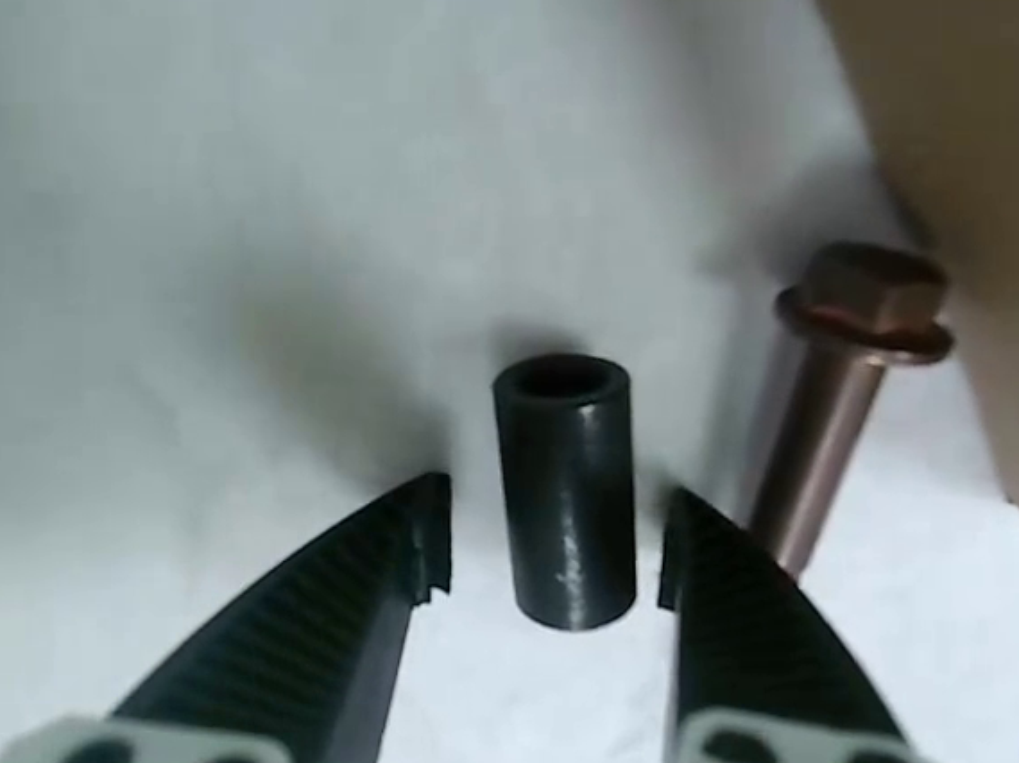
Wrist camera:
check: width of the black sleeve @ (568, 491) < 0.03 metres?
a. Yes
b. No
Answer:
a
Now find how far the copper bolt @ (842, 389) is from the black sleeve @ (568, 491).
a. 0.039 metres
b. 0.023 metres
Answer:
a
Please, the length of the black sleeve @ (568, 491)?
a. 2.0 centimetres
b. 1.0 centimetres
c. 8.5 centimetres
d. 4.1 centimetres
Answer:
d
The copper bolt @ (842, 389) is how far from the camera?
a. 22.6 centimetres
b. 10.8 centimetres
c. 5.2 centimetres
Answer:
b
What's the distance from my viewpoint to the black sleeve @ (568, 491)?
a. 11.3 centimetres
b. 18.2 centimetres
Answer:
a
